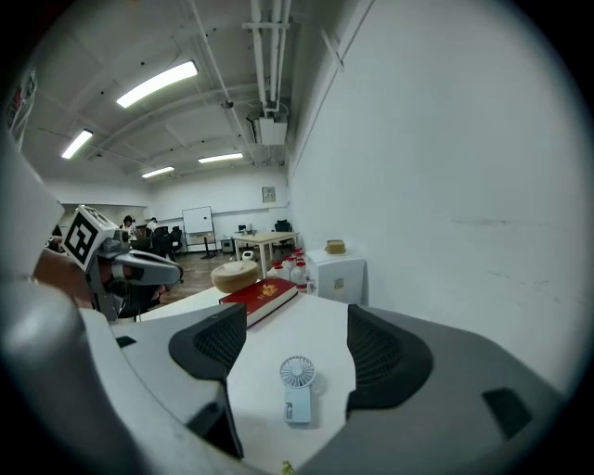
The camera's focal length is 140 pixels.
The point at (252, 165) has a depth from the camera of 4.644 meters.
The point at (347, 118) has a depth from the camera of 0.719 meters.
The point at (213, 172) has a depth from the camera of 4.454 meters.
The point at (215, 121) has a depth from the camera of 2.448 meters.
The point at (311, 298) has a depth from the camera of 0.547 meters.
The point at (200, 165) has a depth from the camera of 4.048 meters.
